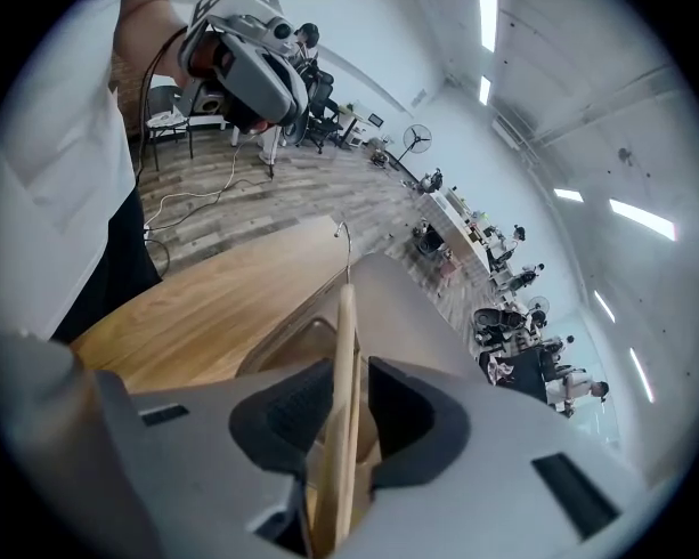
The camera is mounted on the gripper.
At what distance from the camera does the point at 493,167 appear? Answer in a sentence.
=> From the viewpoint of this photo, the point at 493,167 is 121.2in away.
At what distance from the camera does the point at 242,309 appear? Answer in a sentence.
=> From the viewpoint of this photo, the point at 242,309 is 12.4in away.
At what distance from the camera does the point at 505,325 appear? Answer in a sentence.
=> From the viewpoint of this photo, the point at 505,325 is 82.4in away.
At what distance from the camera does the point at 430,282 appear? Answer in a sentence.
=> From the viewpoint of this photo, the point at 430,282 is 91.1in away.
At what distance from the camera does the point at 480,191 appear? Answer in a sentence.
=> From the viewpoint of this photo, the point at 480,191 is 139.4in away.
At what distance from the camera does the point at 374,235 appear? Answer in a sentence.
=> From the viewpoint of this photo, the point at 374,235 is 82.4in away.
